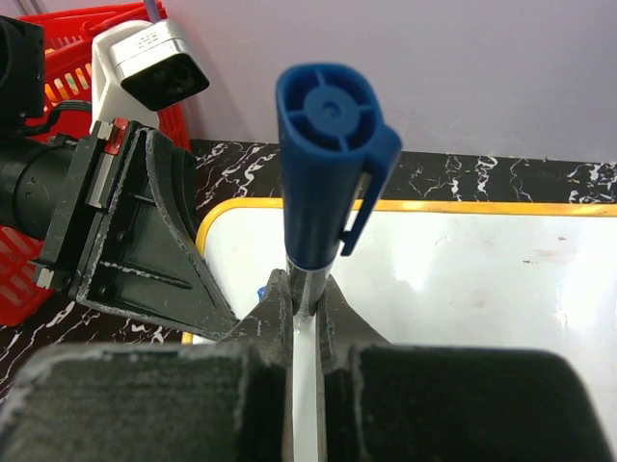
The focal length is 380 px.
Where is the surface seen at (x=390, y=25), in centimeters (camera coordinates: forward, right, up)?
(47.5, 10.0, 26.6)

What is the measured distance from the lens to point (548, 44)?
1.409 feet

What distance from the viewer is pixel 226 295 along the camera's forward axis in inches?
8.19

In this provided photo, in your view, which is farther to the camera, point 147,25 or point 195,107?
point 195,107

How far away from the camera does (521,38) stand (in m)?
0.434

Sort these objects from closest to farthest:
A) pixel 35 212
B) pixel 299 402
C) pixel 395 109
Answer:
pixel 299 402, pixel 35 212, pixel 395 109

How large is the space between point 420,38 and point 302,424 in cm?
47.2

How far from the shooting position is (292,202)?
62mm

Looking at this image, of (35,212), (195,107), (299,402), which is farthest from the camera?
(195,107)

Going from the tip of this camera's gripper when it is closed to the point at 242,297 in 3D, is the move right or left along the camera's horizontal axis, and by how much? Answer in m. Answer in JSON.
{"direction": "left", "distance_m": 0.037}

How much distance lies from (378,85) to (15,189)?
18.18 inches

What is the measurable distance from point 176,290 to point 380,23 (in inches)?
17.23

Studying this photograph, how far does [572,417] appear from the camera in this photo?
31 mm

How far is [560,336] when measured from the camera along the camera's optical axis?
0.539 ft

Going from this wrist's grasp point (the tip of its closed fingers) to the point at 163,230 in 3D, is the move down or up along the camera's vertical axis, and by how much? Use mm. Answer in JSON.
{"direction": "up", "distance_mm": 22}

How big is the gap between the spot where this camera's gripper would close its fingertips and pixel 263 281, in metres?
0.067

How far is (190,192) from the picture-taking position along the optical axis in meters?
0.241

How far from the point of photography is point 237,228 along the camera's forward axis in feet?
0.718

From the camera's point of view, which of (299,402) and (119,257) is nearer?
(299,402)

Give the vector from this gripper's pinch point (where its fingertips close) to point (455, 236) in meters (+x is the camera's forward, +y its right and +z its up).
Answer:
(0.035, 0.072, 0.019)

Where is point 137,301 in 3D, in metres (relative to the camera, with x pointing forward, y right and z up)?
(0.204, -0.095, -0.036)

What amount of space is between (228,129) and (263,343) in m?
0.665

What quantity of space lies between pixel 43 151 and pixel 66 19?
1.774 feet

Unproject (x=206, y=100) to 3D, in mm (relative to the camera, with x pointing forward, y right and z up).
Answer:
(664, -186, 238)

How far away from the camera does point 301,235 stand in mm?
72

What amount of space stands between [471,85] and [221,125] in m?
0.427

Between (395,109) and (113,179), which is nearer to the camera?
(113,179)
